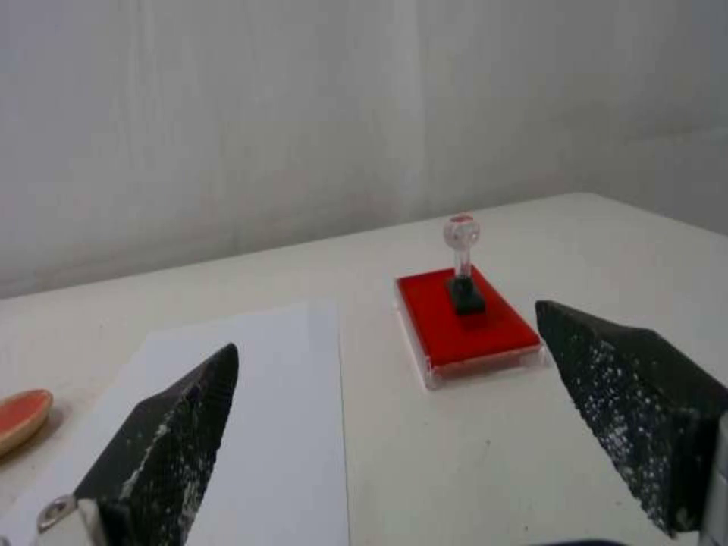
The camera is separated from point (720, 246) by 39.1 centimeters.
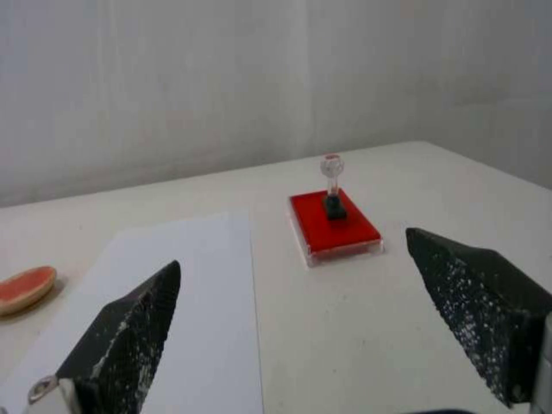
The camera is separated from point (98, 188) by 64.1 centimeters.
